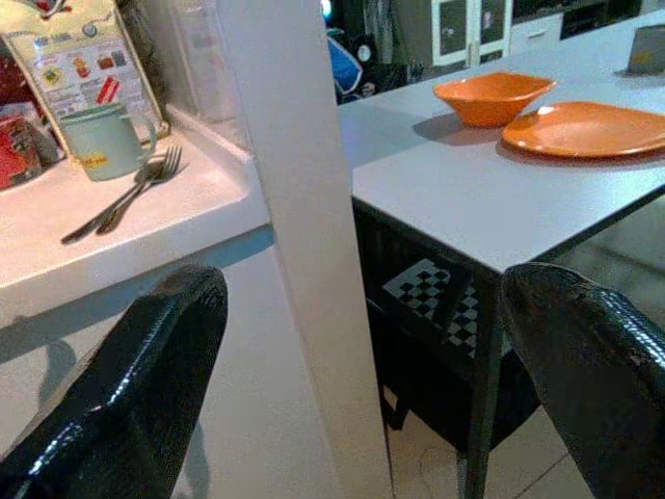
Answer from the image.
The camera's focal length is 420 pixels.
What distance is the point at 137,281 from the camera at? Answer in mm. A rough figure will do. 381
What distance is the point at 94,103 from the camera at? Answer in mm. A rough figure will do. 591
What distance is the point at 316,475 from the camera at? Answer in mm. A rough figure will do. 626
